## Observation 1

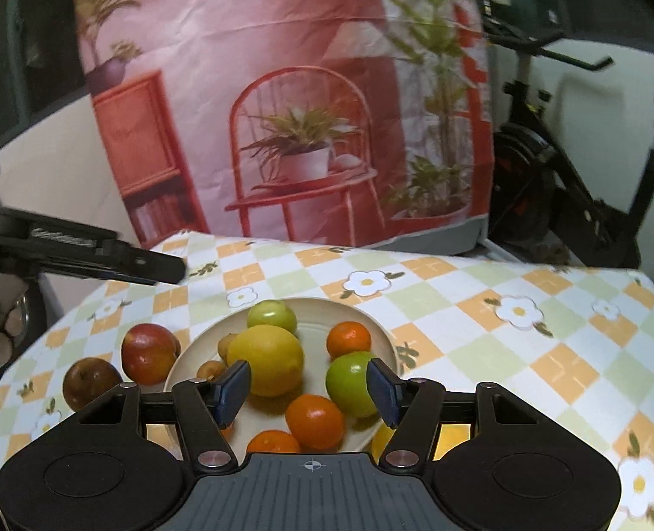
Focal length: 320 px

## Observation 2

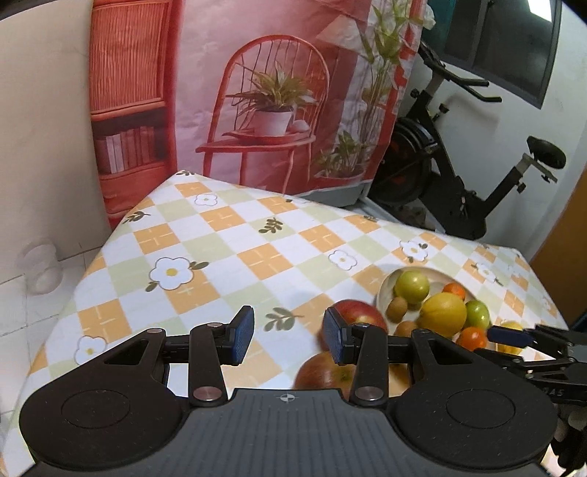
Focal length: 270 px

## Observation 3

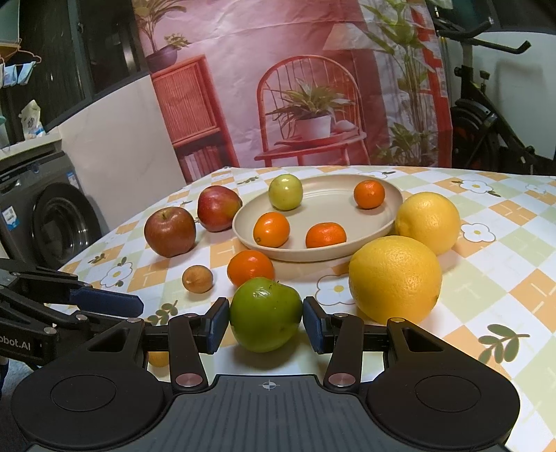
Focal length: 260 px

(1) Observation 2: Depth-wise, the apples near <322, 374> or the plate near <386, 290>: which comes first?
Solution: apples
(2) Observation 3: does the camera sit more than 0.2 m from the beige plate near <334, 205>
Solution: Yep.
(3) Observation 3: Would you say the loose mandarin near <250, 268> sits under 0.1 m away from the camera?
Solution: Nope.
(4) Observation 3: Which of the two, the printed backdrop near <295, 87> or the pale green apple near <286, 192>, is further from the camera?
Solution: printed backdrop
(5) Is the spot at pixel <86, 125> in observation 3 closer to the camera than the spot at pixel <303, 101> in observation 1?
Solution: Nope.
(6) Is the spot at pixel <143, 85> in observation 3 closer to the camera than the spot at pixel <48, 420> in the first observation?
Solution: Nope.
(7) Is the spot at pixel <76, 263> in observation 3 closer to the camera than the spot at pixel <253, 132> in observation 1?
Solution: Yep.
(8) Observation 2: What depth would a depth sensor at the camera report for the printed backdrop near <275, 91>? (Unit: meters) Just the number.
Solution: 0.738
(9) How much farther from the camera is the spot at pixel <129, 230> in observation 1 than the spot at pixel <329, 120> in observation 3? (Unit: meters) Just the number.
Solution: 0.144
